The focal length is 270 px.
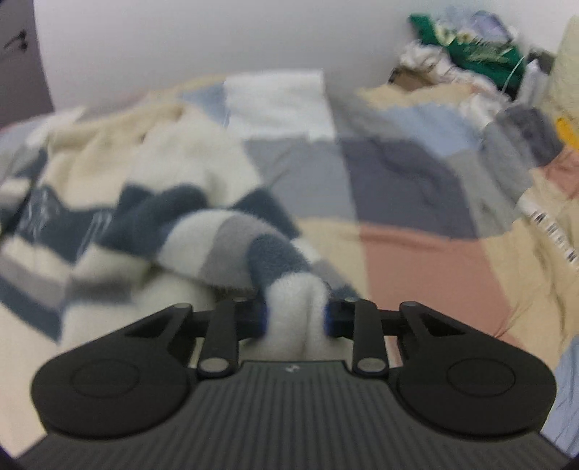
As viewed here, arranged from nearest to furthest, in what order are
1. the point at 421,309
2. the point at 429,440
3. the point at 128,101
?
the point at 429,440 < the point at 421,309 < the point at 128,101

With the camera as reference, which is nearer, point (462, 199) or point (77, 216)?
point (77, 216)

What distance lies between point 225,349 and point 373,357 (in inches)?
1.51

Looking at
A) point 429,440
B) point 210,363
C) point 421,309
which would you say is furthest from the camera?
point 421,309

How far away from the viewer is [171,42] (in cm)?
76.2

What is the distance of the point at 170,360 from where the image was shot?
2.15 inches

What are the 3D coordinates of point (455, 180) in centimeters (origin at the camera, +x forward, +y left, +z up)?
(29.4, -20.3, 6.0)

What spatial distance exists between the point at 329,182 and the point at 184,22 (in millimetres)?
943

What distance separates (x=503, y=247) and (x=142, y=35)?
4.066 feet

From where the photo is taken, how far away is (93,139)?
0.301 meters

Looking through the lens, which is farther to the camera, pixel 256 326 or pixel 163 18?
pixel 163 18

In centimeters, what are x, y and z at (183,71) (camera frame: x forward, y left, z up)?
(86.6, 44.6, 62.1)

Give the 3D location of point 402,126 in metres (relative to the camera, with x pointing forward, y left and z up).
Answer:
(0.350, -0.156, 0.149)

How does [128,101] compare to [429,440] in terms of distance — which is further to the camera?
[128,101]

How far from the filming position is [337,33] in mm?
799

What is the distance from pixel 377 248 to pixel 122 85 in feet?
3.932

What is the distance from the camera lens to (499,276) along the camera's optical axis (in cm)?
23.1

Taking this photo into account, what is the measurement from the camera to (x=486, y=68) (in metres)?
0.621

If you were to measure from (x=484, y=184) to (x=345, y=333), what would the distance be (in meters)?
0.332

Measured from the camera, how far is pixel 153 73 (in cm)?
84.6

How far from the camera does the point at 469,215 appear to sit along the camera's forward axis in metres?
0.273

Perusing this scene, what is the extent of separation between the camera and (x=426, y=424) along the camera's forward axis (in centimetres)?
3.7

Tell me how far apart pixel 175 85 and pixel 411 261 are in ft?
3.556
